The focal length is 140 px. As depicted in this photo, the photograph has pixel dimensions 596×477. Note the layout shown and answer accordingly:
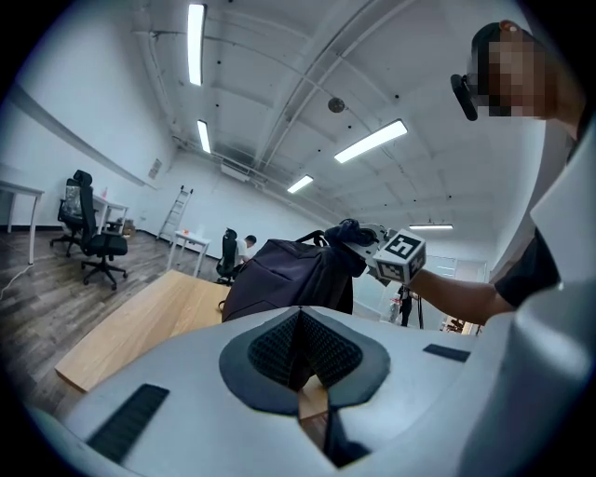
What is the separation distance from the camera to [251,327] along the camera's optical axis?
7.5 cm

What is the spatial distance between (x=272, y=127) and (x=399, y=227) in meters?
5.280

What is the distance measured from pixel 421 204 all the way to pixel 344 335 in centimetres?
511.3

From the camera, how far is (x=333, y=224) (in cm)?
572.4

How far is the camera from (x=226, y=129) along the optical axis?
9.294ft

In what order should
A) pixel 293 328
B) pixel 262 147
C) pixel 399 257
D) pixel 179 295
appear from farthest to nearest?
pixel 262 147 > pixel 179 295 > pixel 399 257 > pixel 293 328

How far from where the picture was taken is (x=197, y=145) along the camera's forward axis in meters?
3.247

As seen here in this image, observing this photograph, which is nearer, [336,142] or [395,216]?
[336,142]

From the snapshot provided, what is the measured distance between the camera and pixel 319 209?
545.2cm

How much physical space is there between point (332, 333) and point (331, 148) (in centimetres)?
369.2

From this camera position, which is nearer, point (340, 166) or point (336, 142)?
point (336, 142)

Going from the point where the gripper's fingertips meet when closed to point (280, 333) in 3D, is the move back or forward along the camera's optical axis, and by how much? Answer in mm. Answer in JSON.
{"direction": "back", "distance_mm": 27}

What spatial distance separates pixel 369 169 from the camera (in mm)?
3219

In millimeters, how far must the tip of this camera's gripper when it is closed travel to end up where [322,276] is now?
183

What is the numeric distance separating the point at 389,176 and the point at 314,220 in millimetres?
3118

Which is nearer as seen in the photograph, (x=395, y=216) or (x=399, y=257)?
(x=399, y=257)

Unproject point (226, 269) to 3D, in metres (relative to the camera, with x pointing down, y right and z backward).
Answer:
(0.537, -1.234, -2.230)

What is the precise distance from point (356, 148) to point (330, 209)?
3.722m

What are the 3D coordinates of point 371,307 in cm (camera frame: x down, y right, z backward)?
(259.4, 267.7, -461.6)

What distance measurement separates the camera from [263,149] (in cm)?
329.8

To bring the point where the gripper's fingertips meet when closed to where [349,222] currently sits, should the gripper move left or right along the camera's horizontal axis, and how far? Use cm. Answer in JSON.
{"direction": "right", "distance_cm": 11.0}

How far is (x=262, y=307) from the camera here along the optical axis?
27.1 cm

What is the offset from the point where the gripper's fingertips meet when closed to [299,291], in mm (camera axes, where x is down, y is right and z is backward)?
(51, -7, -158)

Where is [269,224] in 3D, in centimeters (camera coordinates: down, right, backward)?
(-46.2, -102.0, -481.3)

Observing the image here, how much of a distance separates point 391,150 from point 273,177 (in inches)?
137.10

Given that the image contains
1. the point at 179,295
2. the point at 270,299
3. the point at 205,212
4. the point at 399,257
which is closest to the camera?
the point at 399,257

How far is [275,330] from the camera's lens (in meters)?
0.078
